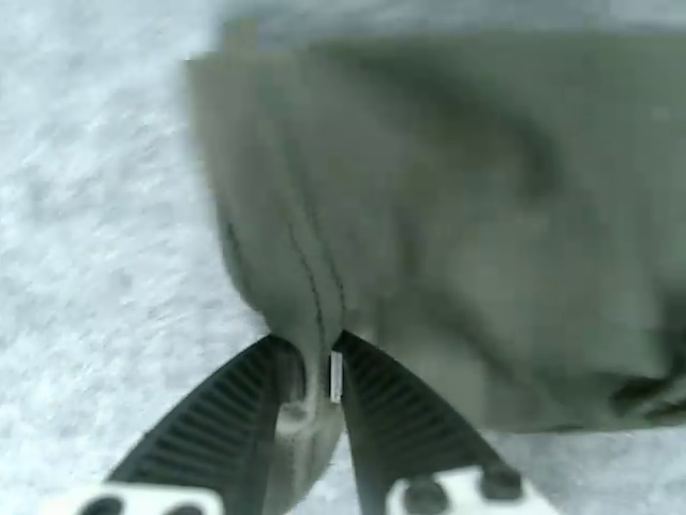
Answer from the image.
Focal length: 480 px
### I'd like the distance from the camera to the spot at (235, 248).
about 162 mm

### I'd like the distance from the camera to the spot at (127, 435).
about 208 mm

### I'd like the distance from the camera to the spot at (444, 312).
about 175 mm

